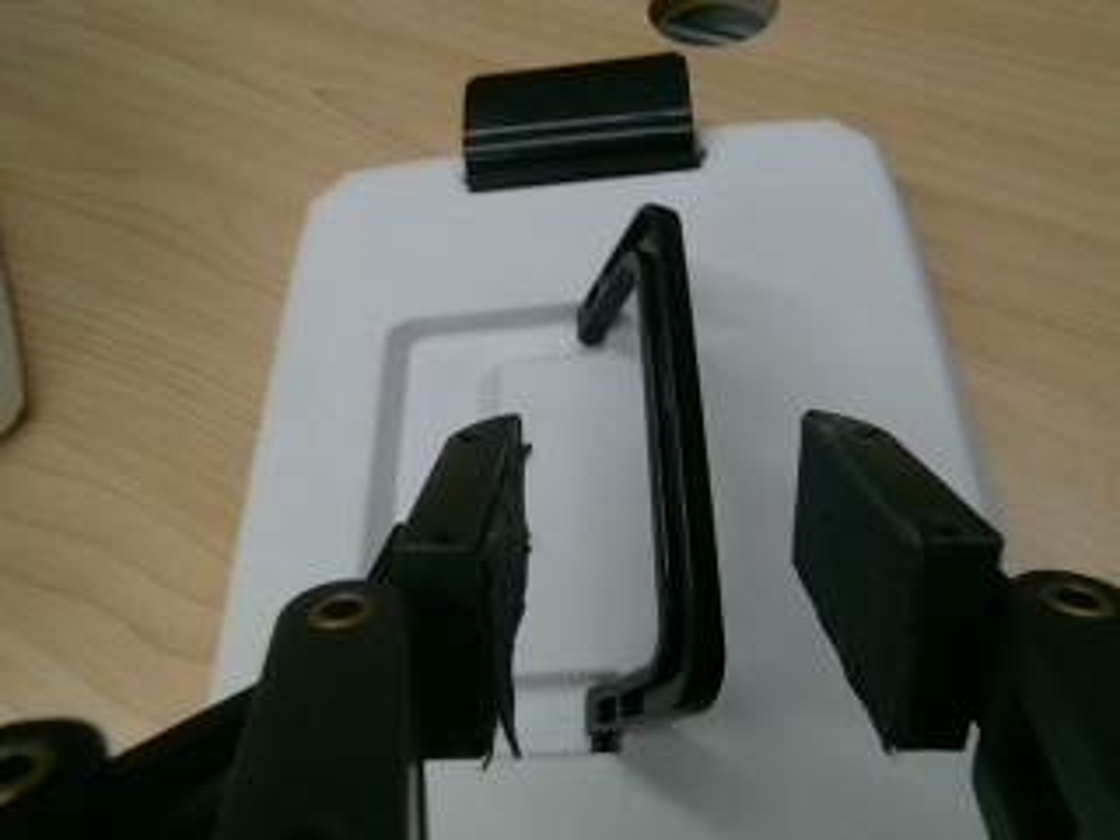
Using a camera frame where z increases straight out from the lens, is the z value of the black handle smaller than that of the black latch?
yes
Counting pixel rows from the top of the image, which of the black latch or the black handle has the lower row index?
the black latch
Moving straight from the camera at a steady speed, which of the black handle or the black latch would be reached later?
the black latch
